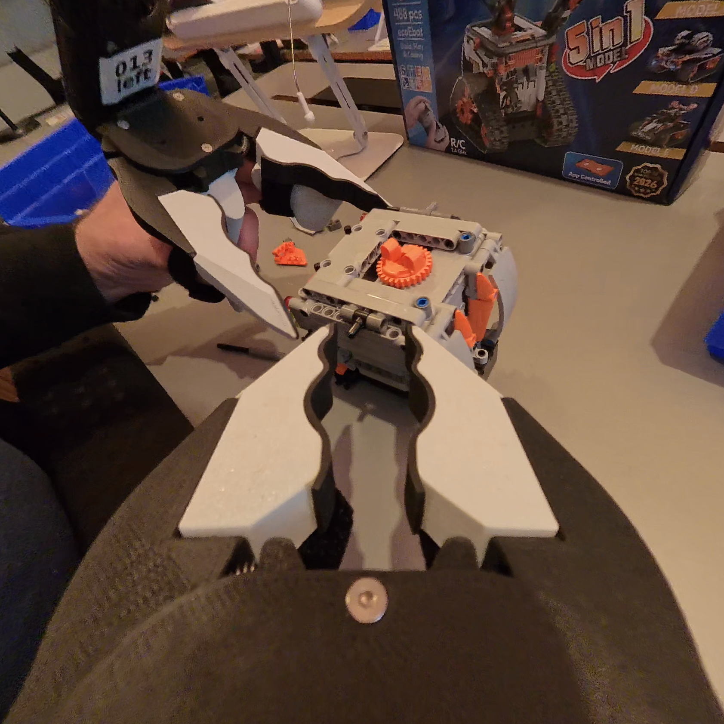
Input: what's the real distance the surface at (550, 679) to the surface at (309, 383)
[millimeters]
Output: Approximately 75 mm.
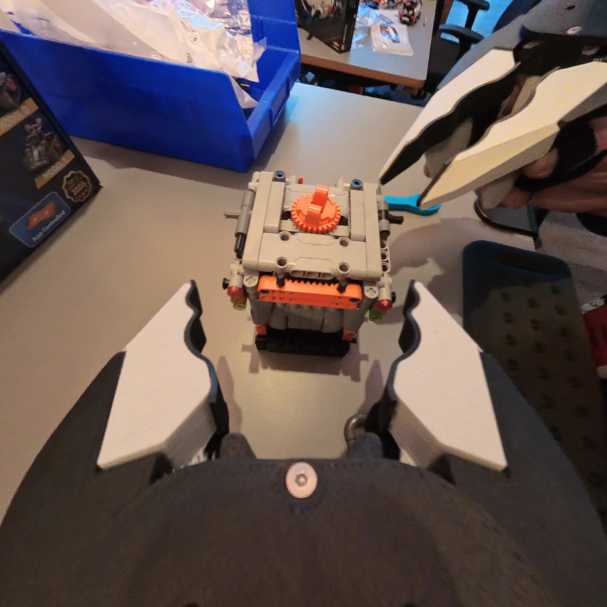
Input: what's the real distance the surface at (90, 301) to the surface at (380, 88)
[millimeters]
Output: Approximately 2636 mm.
